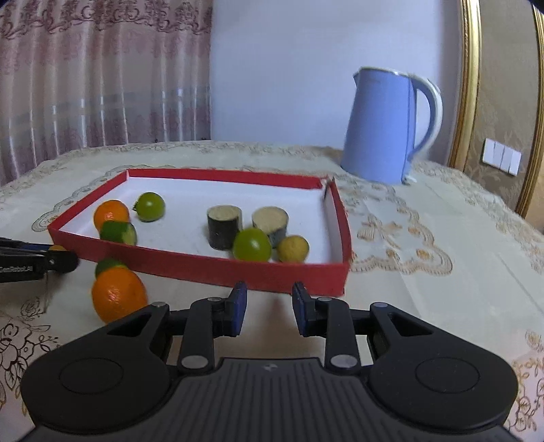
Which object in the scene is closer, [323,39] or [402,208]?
[402,208]

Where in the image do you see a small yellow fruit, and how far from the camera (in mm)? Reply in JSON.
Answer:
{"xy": [293, 248], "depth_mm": 218}

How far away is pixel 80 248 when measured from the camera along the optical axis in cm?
20.2

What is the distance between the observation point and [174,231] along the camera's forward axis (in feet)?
0.89

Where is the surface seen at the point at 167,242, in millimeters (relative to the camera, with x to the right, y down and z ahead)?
(-108, 17, 254)

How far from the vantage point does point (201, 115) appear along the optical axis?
1.32 meters

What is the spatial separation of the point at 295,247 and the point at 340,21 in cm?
111.1

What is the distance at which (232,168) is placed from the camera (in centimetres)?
47.6

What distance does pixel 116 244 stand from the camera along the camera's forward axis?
188 mm

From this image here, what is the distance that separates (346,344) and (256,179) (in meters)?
0.31

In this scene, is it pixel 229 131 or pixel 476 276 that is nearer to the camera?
pixel 476 276

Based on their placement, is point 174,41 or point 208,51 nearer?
point 174,41

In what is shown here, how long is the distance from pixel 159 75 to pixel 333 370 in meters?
1.35

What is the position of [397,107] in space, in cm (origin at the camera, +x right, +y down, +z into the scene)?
(24.3, -22.5, 40.1)

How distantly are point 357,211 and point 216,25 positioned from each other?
1344mm

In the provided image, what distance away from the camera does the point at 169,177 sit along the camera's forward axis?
0.36 meters

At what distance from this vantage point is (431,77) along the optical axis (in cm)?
72.9

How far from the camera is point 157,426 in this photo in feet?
0.11
